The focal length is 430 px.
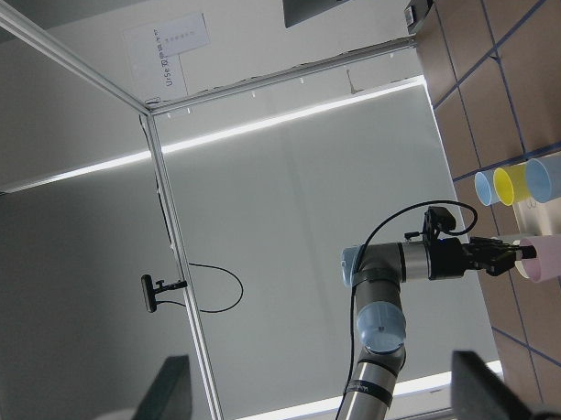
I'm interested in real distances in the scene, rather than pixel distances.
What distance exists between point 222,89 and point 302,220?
3.696 ft

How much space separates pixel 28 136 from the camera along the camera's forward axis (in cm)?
270.6

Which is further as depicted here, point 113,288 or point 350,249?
point 113,288

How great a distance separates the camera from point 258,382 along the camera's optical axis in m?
2.417

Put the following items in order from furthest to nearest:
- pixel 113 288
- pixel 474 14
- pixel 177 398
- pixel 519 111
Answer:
pixel 113 288 → pixel 474 14 → pixel 519 111 → pixel 177 398

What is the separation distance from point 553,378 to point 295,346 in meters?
1.566

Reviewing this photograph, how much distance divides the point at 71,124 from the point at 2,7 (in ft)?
6.968

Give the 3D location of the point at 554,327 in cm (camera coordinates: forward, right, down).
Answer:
(93.5, 60.9, 26.1)

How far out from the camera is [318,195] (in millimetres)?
2452

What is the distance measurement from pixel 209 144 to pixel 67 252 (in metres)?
1.107

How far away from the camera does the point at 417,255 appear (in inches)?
29.12

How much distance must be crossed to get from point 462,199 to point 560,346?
1.656ft

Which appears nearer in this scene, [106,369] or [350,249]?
[350,249]

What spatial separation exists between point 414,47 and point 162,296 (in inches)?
48.65

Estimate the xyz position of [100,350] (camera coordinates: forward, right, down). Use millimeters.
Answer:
(2591, -1088, 854)

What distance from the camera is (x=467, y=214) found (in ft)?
4.222

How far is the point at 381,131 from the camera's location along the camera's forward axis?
8.004 ft

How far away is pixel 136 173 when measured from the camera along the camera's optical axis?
2625 millimetres

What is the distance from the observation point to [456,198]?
4.436 feet

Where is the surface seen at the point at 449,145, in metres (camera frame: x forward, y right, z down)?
(1.298, 0.518, -0.196)

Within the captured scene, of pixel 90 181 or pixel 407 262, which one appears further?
pixel 90 181

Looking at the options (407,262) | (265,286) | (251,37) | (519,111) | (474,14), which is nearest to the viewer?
(407,262)

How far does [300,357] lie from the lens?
2.405 m
